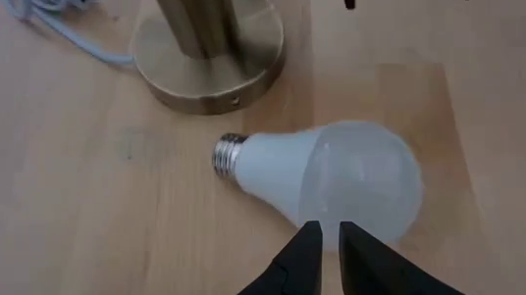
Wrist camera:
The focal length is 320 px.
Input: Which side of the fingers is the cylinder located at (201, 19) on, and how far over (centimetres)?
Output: Estimate: 6.4 centimetres left.
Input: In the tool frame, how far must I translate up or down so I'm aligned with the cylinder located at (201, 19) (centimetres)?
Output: Move the gripper 7.9 centimetres up.
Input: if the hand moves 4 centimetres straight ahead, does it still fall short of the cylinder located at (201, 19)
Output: Yes.
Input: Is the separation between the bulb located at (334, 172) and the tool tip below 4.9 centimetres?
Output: Yes.
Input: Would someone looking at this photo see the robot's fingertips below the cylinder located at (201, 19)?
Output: Yes.
